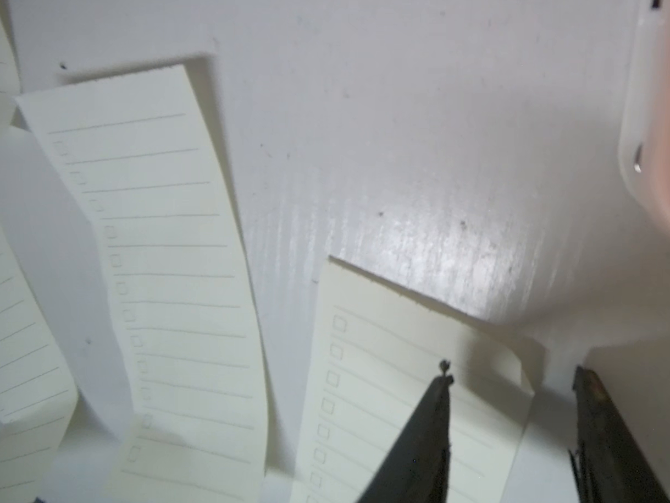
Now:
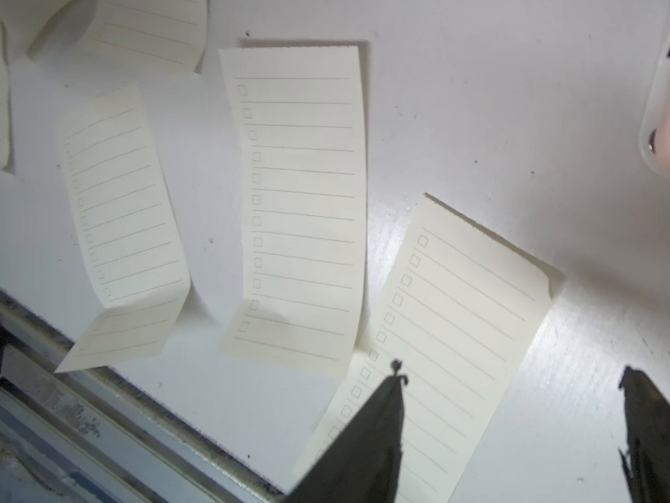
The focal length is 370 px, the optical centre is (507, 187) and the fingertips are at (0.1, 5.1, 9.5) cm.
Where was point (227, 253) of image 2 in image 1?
[108, 355]
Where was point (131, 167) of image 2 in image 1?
out of view
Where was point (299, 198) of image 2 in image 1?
[169, 282]
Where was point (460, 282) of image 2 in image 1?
[397, 377]
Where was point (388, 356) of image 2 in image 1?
[335, 481]
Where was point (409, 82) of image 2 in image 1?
[272, 106]
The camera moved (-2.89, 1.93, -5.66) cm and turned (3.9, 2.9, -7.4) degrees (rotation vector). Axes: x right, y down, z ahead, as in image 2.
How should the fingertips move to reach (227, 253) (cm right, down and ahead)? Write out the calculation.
Same point in image 1: (108, 355)
Lens distortion: small
Corrected for the turn = (108, 355) rotated by (-3.9, -2.9, 7.4) degrees = (29, 338)
Shift in x = 29 − 227 = -198 px
Pixels from centre = 29 − 507 = -478 px
Depth = (focal length × move right − pixels from centre × move ahead) / shift = (370 × (-2.89) − (-478) × (-5.66)) / (-198) = (-1069.3 − 2705.48) / (-198) = -3774.78 / (-198) = 19.1 cm
Right of the camera ≈ -14.5 cm
Down from the camera ≈ 3.2 cm
From the fingertips = (right, down, depth) − fingertips = (-14.5, 3.2, 19.1) − (0.1, 5.1, 9.5) = (-14.6, -1.9, 9.6) cm
Between the fingers? no
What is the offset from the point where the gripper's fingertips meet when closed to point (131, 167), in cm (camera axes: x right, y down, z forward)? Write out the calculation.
Same point in image 1: out of view, so can't triangulate
Estimated depth ≈ 20.3 cm
Right of the camera = (x − centre x) × depth / focal length = (131 − 507) × 20.3 / 370 = -20.6 cm
Down from the camera = (y − centre y) × depth / focal length = (167 − 187) × 20.3 / 370 = -1.1 cm
From the fingertips = (right, down, depth) − fingertips = (-20.6, -1.1, 20.3) − (0.1, 5.1, 9.5) = (-20.7, -6.2, 10.8) cm
Between the fingers? no
